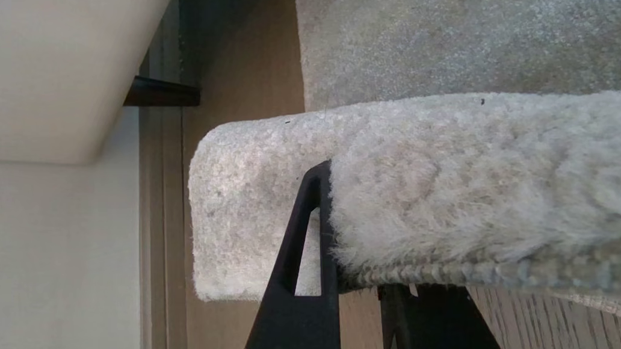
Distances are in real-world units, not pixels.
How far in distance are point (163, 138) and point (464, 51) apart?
633mm

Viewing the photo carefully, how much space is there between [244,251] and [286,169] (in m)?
0.034

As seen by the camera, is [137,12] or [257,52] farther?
[257,52]

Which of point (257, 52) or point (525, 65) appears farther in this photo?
point (257, 52)

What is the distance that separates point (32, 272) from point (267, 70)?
1.636 ft

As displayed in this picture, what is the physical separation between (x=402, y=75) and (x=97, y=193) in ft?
1.962

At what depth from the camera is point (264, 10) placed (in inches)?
22.47

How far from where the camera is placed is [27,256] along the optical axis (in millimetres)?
622

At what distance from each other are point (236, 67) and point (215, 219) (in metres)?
0.530

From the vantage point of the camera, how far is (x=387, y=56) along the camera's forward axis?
0.319m

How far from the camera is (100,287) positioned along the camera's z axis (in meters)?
0.657

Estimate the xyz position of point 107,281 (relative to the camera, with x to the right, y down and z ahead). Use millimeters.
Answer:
(-350, 186, 663)

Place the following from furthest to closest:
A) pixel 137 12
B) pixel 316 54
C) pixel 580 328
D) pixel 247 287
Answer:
pixel 316 54
pixel 137 12
pixel 580 328
pixel 247 287

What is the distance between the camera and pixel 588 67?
0.193 m

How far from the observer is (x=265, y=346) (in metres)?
0.069

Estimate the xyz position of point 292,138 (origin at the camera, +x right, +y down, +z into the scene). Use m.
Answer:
(-0.006, -0.013, 0.140)

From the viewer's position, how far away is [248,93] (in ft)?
1.931

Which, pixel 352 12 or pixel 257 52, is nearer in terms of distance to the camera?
pixel 352 12

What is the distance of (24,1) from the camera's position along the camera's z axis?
0.983ft

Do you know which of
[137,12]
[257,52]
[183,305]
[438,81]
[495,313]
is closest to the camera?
[495,313]

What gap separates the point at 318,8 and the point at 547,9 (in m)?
0.253

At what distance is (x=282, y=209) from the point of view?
0.452 feet

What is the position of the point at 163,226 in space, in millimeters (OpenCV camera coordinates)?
(-272, 97, 719)
